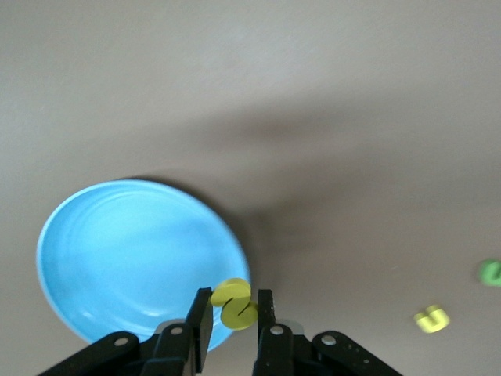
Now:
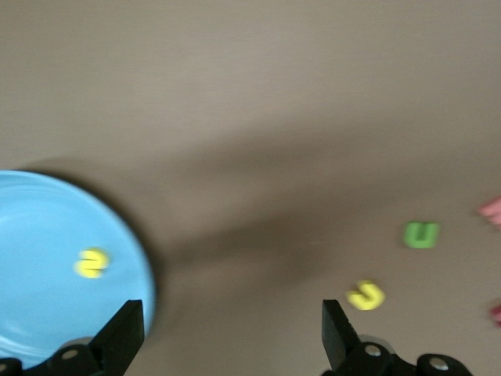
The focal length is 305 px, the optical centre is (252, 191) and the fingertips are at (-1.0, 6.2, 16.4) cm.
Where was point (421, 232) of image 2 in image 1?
[499, 271]
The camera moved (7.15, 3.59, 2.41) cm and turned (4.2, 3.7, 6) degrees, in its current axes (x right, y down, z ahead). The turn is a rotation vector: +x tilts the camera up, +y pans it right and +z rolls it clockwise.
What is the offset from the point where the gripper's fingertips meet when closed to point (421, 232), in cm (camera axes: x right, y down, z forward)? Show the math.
Same point in image 1: (499, 271)
Lens distortion: small
Corrected for the turn = (499, 271) rotated by (-4.2, -3.7, -6) degrees = (480, 266)
Disparity in x = 480 - 421 = 59 px
Pixels from centre = 480 - 252 = 228 px
Depth = (focal length * move right - pixels from centre * move ahead) / disparity = (305 * 7.15 - 228 * 2.41) / 59 = (2180.75 - 549.48) / 59 = 1631.27 / 59 = 27.6 cm
Right of the camera ~ 15.5 cm
Down from the camera ~ 3.8 cm
From the fingertips = (right, down, depth) - fingertips = (15.5, 3.8, 27.6) - (-1.0, 6.2, 16.4) = (16.5, -2.4, 11.2) cm
Is that point where the fingertips would close? no
